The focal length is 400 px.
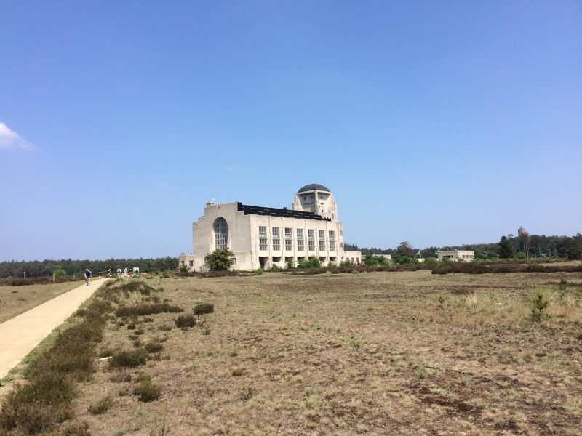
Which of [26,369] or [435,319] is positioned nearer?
[26,369]

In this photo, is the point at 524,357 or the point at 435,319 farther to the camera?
the point at 435,319

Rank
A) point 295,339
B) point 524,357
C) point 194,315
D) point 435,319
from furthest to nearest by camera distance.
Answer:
point 194,315
point 435,319
point 295,339
point 524,357

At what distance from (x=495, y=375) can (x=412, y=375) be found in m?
1.91

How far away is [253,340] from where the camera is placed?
1386 centimetres

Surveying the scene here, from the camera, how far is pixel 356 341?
13.0 m

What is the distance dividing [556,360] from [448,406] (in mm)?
4566

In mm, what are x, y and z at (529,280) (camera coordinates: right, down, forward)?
(21662, 5704, 36031)

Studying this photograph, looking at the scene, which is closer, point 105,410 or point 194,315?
point 105,410

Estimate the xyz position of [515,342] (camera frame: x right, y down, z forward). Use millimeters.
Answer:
(6841, 3803, 12117)

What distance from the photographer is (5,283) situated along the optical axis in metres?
61.6

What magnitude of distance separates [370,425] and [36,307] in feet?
81.1

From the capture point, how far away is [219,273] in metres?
72.2

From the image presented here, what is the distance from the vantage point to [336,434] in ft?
21.5

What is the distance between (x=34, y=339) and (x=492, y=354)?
15.2 meters

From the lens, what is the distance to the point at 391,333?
14.2m

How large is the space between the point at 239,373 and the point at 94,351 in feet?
18.0

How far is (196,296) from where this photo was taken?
30.6 metres

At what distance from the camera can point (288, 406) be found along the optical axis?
25.5 ft

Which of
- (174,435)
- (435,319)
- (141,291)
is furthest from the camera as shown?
(141,291)

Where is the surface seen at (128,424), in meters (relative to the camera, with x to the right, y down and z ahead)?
(-2.91, 3.70, 7.11)

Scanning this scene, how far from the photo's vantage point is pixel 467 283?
118 ft

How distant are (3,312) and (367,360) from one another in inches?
908
